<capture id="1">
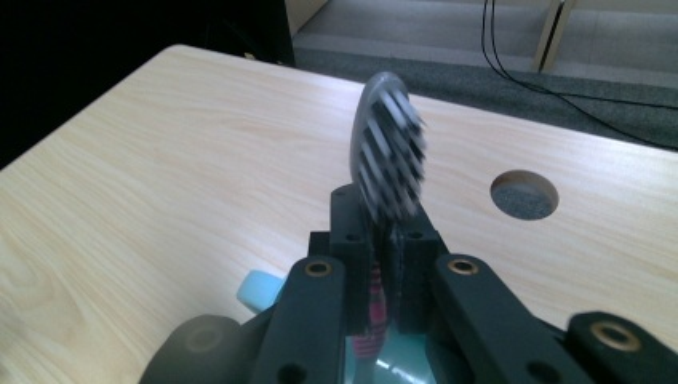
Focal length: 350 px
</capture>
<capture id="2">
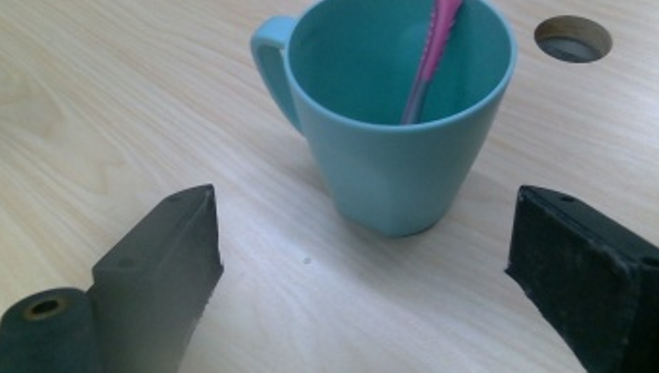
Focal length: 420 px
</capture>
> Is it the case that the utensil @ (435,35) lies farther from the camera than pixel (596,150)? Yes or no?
No
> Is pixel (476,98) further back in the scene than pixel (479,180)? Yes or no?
No
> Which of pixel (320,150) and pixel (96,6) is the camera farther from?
Pixel (96,6)
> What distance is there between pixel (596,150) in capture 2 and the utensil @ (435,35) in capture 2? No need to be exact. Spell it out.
Fourteen centimetres
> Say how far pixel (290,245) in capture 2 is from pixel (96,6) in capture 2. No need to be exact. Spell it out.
Thirty-two centimetres
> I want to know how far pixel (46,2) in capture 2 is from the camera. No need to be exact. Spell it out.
Thirty-nine centimetres
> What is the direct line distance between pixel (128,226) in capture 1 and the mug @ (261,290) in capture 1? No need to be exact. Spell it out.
Twenty-four centimetres
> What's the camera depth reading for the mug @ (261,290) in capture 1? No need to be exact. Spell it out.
Seventeen centimetres
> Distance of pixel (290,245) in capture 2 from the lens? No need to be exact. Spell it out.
Twenty-three centimetres
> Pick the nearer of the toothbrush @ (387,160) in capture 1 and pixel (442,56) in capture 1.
The toothbrush @ (387,160) in capture 1
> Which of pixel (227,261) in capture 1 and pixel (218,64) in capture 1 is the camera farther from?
Pixel (218,64) in capture 1
